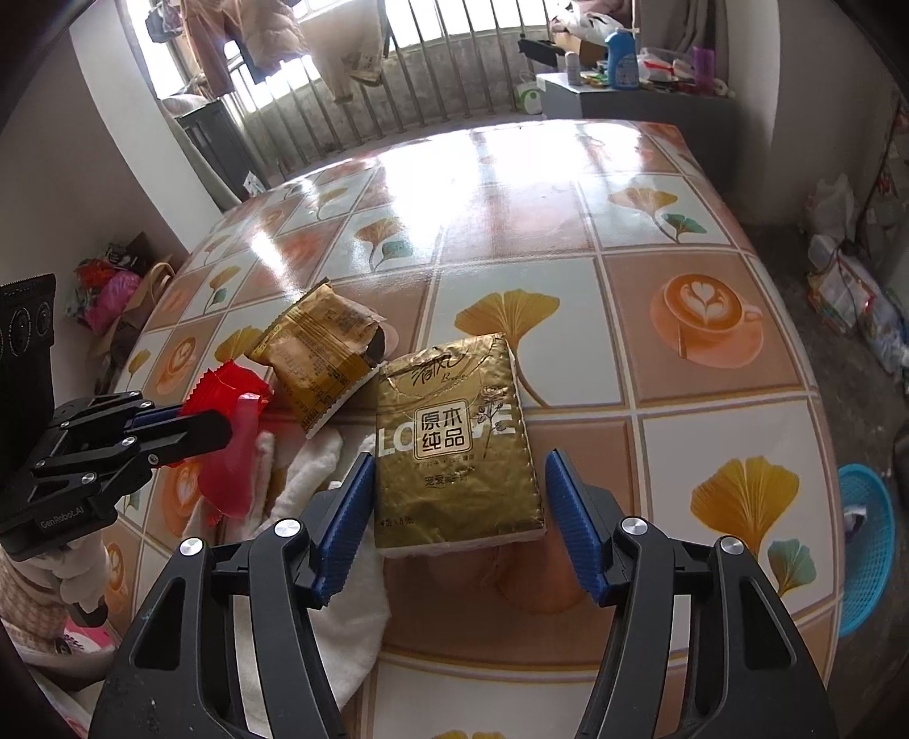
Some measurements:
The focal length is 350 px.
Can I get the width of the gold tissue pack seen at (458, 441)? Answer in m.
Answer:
0.048 metres
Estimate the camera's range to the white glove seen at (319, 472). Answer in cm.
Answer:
13.3 centimetres
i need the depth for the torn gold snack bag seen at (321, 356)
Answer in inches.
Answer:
6.1 inches
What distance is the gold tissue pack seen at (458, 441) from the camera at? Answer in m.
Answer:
0.107 metres
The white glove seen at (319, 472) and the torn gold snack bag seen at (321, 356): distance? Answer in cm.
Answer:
5.5 centimetres
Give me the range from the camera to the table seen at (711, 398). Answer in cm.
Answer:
12.0 centimetres
